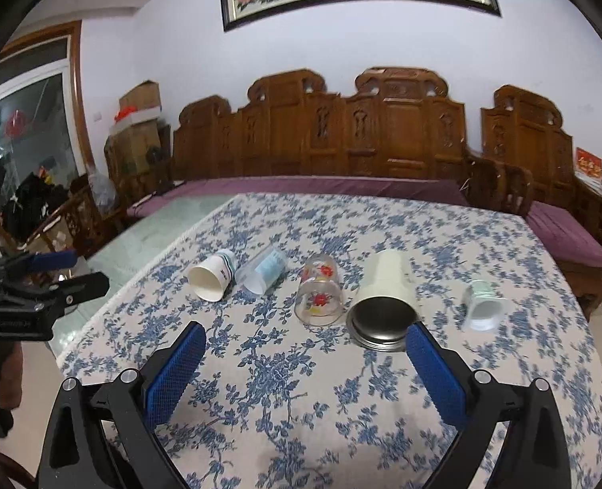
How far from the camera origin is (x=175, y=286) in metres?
0.447

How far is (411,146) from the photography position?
1158mm

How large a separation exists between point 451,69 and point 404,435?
1.556 metres

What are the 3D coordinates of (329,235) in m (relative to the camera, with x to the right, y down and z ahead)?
(0.065, -0.021, 0.553)

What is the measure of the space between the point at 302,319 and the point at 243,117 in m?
1.549

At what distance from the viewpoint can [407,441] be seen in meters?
0.173

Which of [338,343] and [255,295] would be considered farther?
[255,295]

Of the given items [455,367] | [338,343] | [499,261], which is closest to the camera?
[455,367]

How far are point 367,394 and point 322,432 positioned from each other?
0.221 feet

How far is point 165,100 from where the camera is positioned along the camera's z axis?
1674mm

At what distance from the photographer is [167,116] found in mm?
1747

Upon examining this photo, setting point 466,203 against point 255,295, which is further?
point 466,203

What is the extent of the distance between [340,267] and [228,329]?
22.4 centimetres

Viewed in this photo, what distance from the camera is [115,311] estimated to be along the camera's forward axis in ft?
1.287

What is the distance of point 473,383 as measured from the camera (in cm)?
5.8

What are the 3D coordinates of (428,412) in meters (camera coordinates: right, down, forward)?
(0.141, 0.184, 0.196)

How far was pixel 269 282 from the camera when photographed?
1.292ft

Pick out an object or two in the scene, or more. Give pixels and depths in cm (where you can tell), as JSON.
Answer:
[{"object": "white paper cup", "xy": [211, 280], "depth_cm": 38.6}, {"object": "cream steel-lined cup", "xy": [384, 294], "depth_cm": 24.9}, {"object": "clear plastic cup", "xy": [263, 272]}, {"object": "small green-white cup", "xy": [484, 304], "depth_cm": 25.5}]
